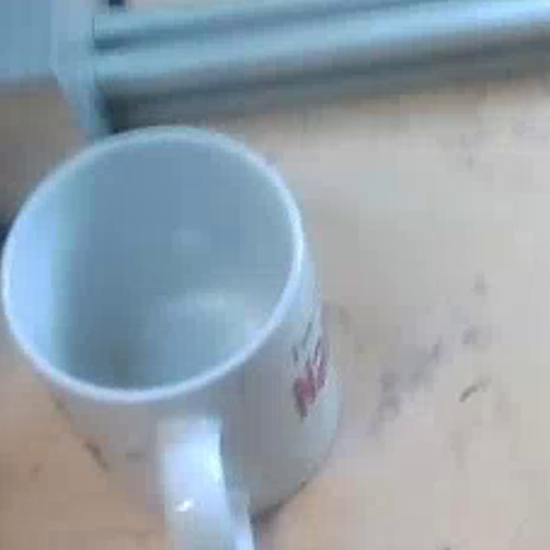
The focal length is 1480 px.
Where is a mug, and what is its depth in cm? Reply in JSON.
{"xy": [163, 321], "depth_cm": 45.7}
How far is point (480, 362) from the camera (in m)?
0.47
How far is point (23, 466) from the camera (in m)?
0.46
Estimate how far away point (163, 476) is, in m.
0.38
